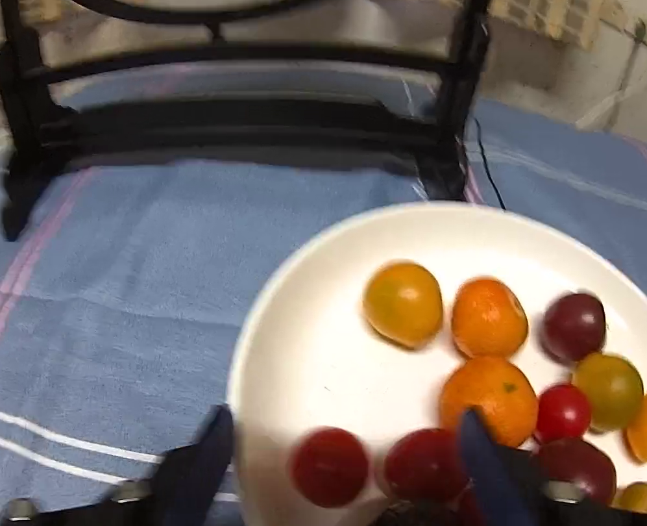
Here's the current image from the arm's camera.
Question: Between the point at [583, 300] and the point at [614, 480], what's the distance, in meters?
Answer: about 0.09 m

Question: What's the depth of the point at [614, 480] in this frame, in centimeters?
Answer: about 11 cm

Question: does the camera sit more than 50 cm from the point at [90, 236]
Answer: no

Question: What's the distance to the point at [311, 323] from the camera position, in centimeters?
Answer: about 18 cm

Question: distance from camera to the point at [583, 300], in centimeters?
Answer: about 17 cm

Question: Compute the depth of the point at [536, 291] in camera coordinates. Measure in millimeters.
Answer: about 218 mm

